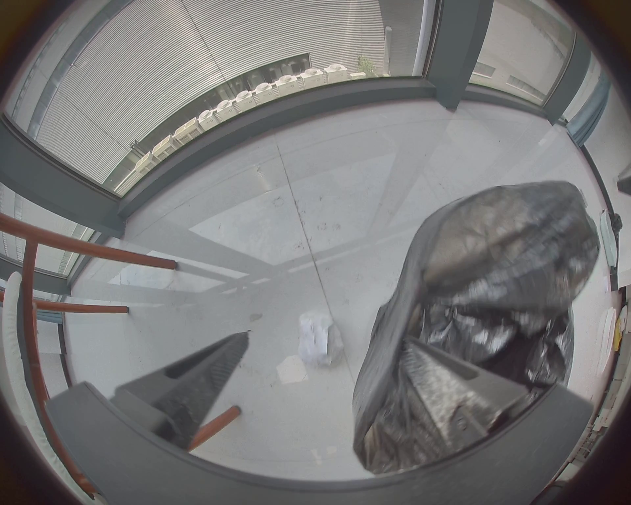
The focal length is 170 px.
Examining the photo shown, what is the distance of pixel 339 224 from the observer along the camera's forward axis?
0.37 meters

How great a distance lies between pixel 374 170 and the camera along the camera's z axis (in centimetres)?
38.7

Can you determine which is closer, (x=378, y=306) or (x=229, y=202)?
(x=378, y=306)

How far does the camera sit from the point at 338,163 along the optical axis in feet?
1.33

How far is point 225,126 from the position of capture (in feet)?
1.45

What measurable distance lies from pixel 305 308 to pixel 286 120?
542 mm

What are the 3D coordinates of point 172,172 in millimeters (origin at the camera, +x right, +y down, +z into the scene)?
(-488, -278, 445)

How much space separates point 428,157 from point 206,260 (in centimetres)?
64.6

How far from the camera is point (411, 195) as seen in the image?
36.0 centimetres

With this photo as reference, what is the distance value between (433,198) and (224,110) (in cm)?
65.5

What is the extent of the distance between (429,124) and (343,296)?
594mm

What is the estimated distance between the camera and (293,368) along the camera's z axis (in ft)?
1.01

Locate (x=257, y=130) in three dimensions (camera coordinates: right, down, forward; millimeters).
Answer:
(-182, -384, 450)

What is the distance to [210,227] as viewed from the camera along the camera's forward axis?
409mm

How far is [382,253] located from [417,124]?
17.98 inches

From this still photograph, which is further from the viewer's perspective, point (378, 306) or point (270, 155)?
point (270, 155)

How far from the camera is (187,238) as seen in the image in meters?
0.41

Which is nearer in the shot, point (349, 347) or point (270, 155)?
point (349, 347)

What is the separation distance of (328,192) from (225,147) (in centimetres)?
38.6

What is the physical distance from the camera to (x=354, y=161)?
401mm

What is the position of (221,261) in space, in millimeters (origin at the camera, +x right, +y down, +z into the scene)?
(-226, 19, 381)
